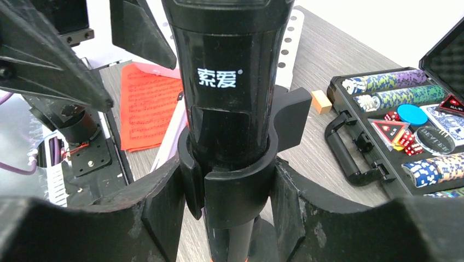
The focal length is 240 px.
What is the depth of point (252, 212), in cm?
12.0
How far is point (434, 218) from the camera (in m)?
0.032
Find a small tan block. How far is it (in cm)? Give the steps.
Location: (321, 103)
Endpoints: (313, 91), (327, 112)
Apparent size = √((327 - 313)² + (112 - 91)²) = 25 px
Physical size ≈ 5.5 cm
Distance = focal length · physical size / apparent size = 240 · 5.5 / 25 = 52.8 cm
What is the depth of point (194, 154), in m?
0.109
